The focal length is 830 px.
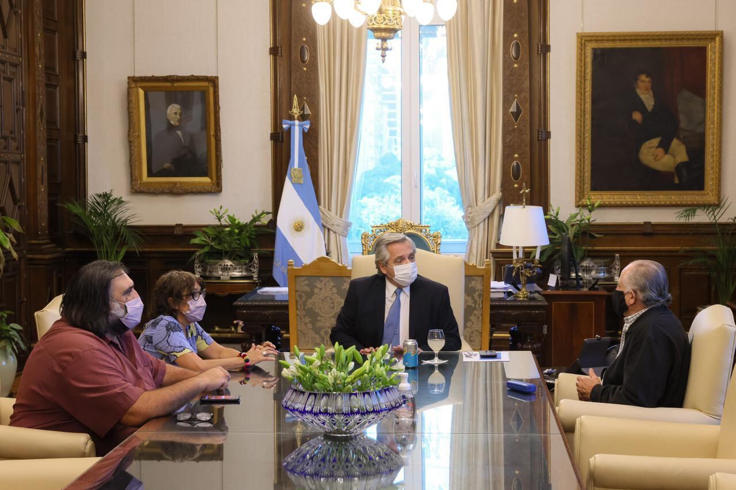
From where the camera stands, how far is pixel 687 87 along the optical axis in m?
7.82

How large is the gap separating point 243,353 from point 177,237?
4.56 meters

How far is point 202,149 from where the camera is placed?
8.19m

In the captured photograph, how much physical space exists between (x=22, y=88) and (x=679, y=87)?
5961 millimetres

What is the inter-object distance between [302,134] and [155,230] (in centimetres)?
175

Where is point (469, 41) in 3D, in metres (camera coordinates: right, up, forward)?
(0.97, 1.95, 8.01)

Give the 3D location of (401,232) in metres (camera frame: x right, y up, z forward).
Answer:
(0.27, 0.10, 6.69)

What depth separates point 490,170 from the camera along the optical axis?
8.07 meters

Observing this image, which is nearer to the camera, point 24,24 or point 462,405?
point 462,405

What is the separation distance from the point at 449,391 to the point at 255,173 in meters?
5.29

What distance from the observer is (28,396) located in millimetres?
3021

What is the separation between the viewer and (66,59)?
320 inches

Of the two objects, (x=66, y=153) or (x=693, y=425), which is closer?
(x=693, y=425)

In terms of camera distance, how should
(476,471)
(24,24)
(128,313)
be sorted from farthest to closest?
(24,24), (128,313), (476,471)

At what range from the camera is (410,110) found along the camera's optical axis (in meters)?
8.27

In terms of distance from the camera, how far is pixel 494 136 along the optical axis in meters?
8.01

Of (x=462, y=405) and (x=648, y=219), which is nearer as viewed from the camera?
(x=462, y=405)

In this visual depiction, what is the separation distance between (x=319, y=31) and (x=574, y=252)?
10.5ft

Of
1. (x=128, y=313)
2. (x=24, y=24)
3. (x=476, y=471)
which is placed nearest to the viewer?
(x=476, y=471)

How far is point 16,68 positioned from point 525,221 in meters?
4.51

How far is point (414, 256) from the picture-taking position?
15.0ft

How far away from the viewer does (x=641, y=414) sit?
3375mm

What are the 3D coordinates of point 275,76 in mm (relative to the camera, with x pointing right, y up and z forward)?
(-903, 1641, 8117)
